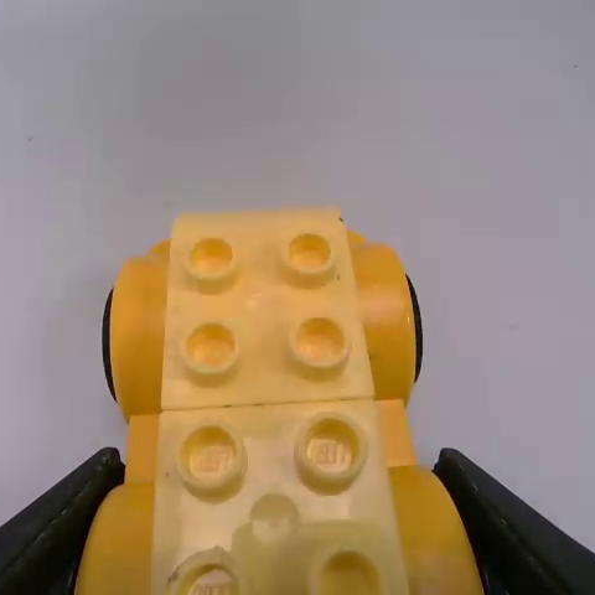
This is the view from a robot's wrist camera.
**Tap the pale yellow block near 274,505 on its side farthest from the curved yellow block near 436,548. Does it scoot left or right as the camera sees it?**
right

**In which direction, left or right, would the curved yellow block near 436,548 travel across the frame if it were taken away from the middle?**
right

